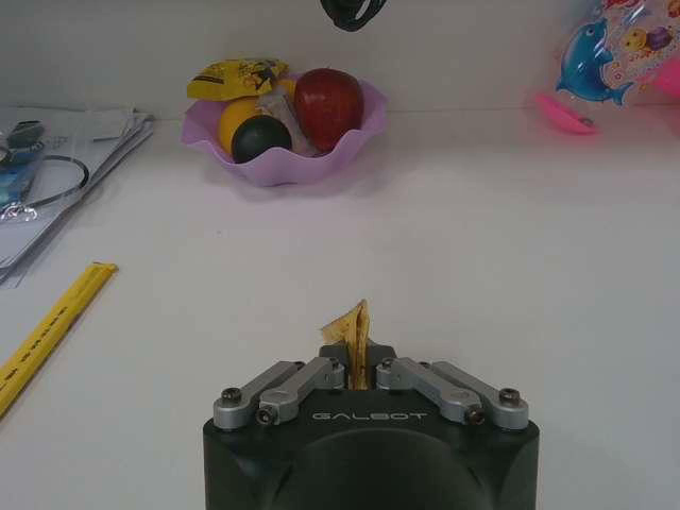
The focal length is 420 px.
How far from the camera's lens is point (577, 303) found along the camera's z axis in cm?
30.0

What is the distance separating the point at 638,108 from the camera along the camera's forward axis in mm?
520

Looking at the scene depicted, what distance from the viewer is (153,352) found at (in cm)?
28.4

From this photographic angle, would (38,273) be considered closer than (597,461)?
No

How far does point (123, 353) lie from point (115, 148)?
0.965 ft

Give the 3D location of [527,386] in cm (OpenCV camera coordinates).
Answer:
(11.8, 7.9, 25.4)

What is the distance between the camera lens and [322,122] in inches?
17.09

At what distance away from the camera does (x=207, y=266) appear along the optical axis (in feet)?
1.132

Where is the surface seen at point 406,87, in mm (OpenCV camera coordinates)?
(90, -219, 532)

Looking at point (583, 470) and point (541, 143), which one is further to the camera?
point (541, 143)

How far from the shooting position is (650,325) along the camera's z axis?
28.2cm

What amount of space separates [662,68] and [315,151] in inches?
14.18

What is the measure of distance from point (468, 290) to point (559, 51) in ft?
1.211

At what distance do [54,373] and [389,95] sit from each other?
0.468 m

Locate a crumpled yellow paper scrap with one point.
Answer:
(353, 326)

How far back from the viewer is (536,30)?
480mm

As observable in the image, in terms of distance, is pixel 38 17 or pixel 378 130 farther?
pixel 38 17

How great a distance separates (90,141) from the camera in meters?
0.477
